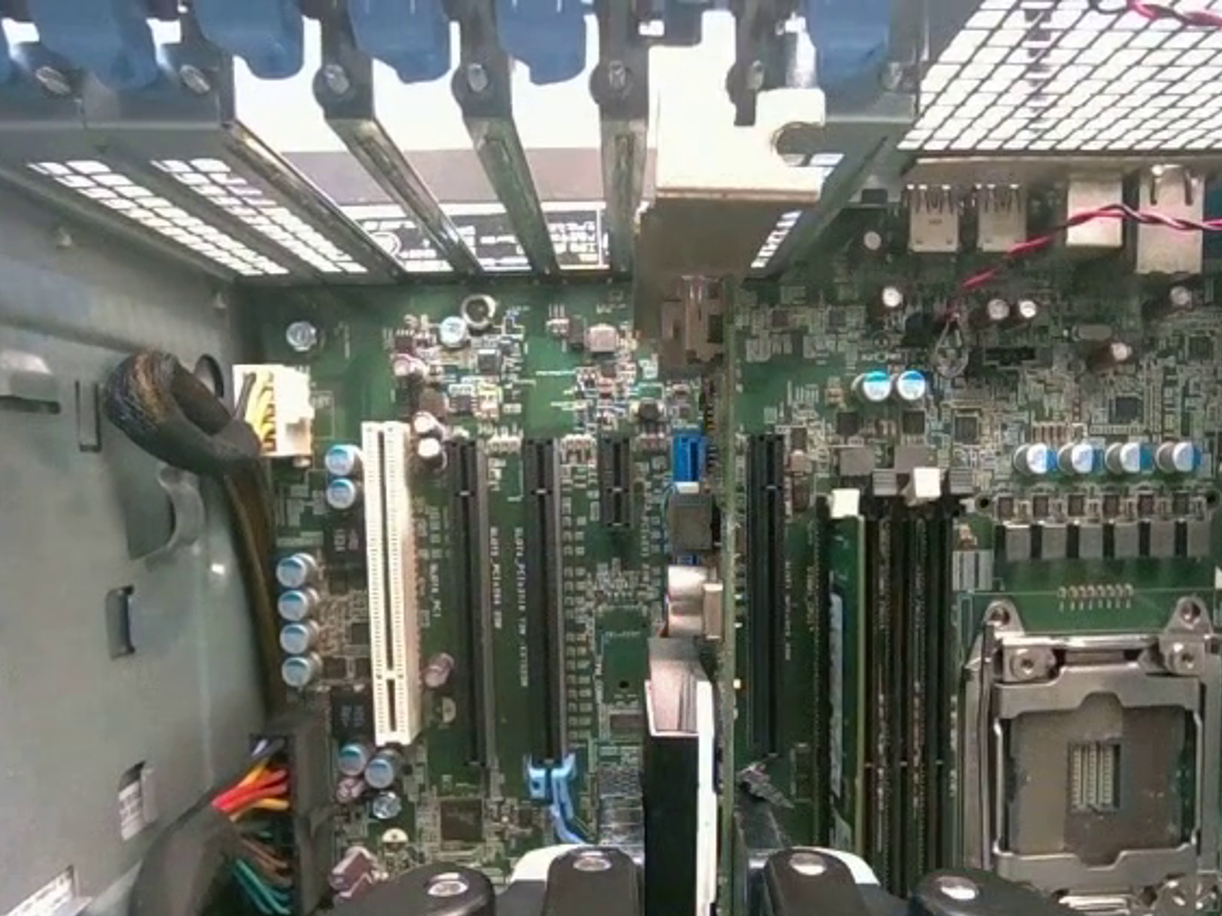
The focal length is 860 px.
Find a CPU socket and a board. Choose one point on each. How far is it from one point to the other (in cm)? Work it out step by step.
CPU socket: at (1090, 771), depth ≈ 24.5 cm
Board: at (508, 370), depth ≈ 23.5 cm
Offset in the image plane ≈ 20.1 cm
Depth offset = 24.5 - 23.5 = 1.0 cm
Straight-line distance = sqrt(offset in the image plane^2 + depth offset^2) = sqrt(20.1^2 + 1.0^2) = 20.1 cm
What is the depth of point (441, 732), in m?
0.240
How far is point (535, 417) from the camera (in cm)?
23.6
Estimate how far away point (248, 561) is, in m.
0.229
